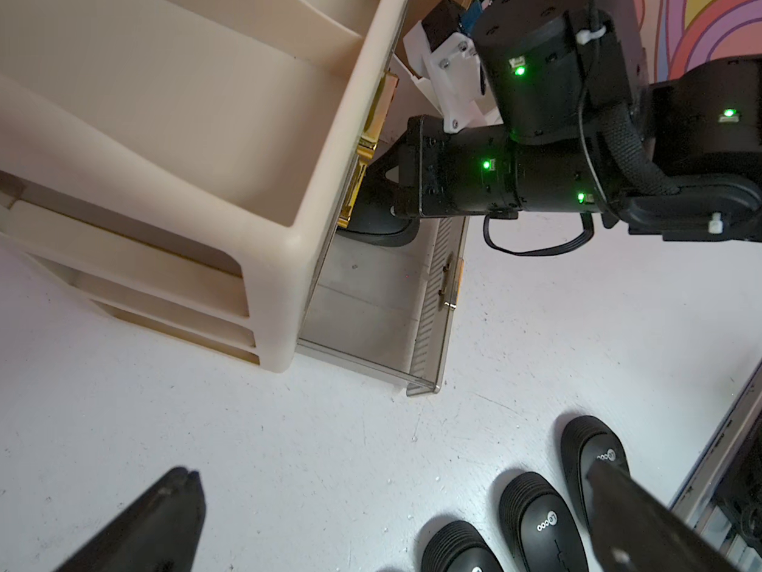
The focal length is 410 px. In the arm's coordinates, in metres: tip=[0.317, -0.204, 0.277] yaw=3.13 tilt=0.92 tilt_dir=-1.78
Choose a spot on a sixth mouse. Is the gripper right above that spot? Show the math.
Sixth mouse: pixel (377, 227)
Going straight down, the gripper lands at: (306, 467)
Error right in the picture ≈ 0.046 m
Error up in the picture ≈ 0.185 m
Picture right, in the arm's axes = (cos(yaw), sin(yaw)) = (cos(3.13), sin(3.13)) = (-1.000, 0.012)
Picture up, in the arm's axes = (-sin(yaw), cos(yaw)) = (-0.012, -1.000)
Move = error right · picture right + error up · picture up = 0.046 · (-1.000, 0.012) + 0.185 · (-0.012, -1.000) = (-0.048, -0.184) m
Target = tip + move = (0.317, -0.204) + (-0.048, -0.184) = (0.269, -0.388) m
Distance to move = √((-0.048)² + (-0.184)²) = 0.190 m
Lined up (within 0.02 m)? 0.190 ≥ 0.02, so no
